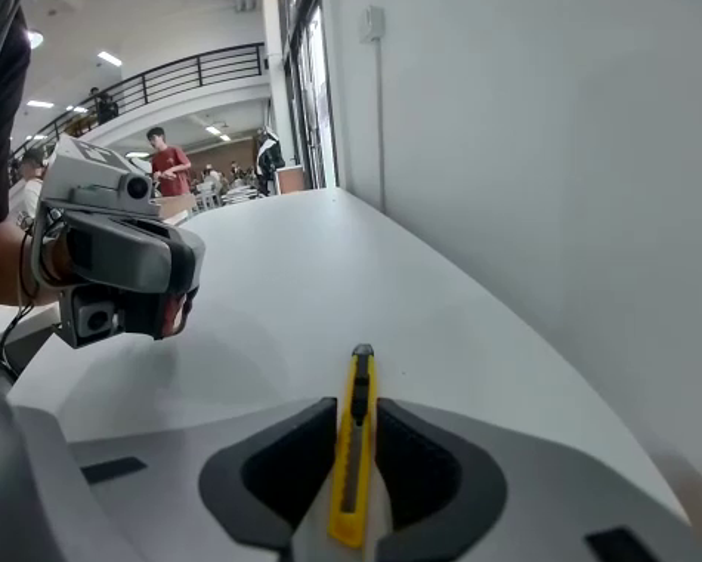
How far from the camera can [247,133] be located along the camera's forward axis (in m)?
4.65

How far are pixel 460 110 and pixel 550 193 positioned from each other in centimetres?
22.5

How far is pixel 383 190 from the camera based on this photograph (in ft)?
2.23

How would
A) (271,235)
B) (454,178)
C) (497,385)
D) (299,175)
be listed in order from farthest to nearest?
(299,175) → (271,235) → (454,178) → (497,385)

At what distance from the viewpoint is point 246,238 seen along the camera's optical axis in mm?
520

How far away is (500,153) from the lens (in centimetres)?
28.7

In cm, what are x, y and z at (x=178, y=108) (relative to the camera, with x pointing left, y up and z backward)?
(339.9, 340.5, -311.3)

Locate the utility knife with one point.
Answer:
(352, 445)

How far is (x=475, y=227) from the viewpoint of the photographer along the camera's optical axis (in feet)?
1.26

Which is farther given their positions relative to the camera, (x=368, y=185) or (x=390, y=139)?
(x=368, y=185)

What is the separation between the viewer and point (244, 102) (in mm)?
4164

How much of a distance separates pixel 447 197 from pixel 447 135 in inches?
4.97

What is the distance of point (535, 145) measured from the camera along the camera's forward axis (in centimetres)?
22.9

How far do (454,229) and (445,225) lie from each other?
3.0cm

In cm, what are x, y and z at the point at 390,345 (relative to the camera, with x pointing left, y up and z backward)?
(-3.9, -6.3, -21.1)

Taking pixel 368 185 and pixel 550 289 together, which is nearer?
pixel 550 289

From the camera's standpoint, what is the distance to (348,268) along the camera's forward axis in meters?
0.35

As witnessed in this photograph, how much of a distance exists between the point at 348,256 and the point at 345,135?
2.356 ft
